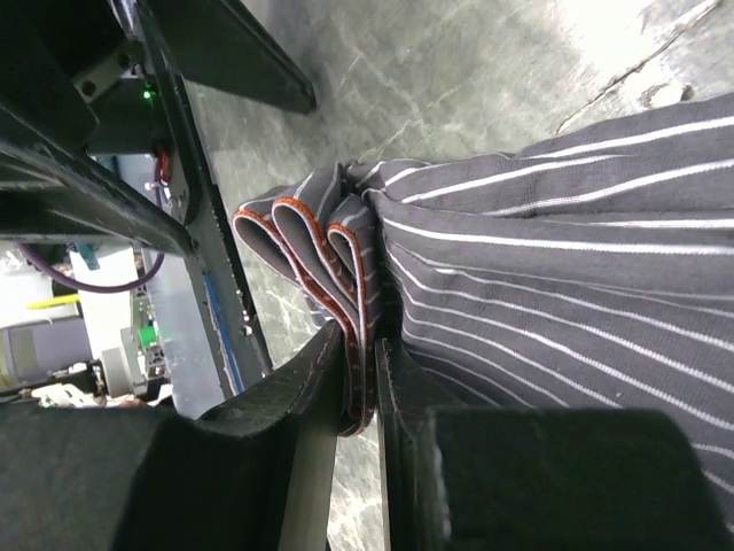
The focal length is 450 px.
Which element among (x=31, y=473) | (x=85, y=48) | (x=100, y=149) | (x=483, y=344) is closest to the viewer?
(x=31, y=473)

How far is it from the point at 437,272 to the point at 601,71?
5.5cm

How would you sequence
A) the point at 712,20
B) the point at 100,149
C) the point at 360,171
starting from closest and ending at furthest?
the point at 712,20
the point at 360,171
the point at 100,149

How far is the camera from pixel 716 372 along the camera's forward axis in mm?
74

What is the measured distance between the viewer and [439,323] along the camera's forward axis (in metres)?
0.12

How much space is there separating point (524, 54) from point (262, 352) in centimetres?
25.3

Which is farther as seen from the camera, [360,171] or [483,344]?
[360,171]

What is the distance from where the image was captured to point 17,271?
2.51 metres

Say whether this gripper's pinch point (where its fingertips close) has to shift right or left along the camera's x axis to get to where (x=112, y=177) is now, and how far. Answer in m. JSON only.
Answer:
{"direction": "left", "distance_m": 0.069}

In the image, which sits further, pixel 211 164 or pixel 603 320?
pixel 211 164

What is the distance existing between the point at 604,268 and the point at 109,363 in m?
1.10

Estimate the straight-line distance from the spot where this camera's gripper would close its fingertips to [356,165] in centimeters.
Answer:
5.5

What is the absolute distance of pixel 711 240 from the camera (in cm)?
7.1

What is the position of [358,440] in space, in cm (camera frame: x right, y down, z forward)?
(-0.8, 7.6, 20.4)

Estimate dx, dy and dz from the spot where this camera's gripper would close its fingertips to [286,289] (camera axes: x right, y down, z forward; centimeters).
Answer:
(-4.3, -0.9, 9.4)

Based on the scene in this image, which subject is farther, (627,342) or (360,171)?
(360,171)

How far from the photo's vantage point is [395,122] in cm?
14.1

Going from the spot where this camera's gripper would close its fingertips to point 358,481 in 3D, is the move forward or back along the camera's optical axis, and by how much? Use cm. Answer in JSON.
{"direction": "forward", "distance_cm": 6.3}

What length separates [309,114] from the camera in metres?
0.19

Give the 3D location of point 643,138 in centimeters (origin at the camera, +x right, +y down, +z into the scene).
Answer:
(4.8, -2.4, 7.9)

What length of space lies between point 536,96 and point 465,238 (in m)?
0.04

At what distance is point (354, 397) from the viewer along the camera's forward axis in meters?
0.13

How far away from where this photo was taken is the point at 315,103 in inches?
6.97

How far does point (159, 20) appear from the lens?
169 millimetres

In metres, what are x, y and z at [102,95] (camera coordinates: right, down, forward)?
(-0.115, -0.074, 0.188)

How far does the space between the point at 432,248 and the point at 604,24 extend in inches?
2.24

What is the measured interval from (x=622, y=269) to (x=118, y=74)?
205mm
